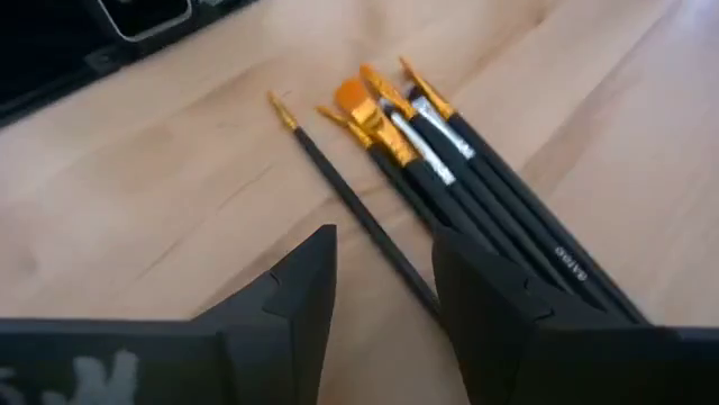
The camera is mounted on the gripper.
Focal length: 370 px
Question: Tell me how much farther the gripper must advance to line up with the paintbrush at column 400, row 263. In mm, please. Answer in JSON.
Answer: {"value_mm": 8}

